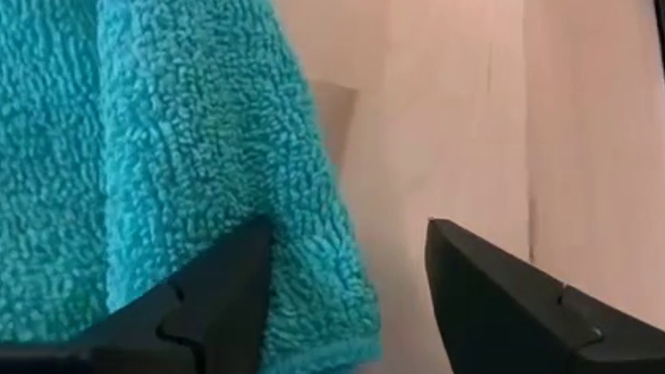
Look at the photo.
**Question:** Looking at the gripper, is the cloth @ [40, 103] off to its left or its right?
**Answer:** From what I can see, left.

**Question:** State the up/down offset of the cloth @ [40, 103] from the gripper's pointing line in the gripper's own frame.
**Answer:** Moving 2.9 cm up aligns it.

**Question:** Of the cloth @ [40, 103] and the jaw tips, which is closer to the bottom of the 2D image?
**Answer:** The jaw tips are closer to the bottom edge than the cloth @ [40, 103].

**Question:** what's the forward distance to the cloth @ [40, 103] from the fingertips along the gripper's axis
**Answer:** Approximately 0.6 cm.

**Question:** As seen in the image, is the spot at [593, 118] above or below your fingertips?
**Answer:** The spot at [593, 118] appears above the fingertips in the image.

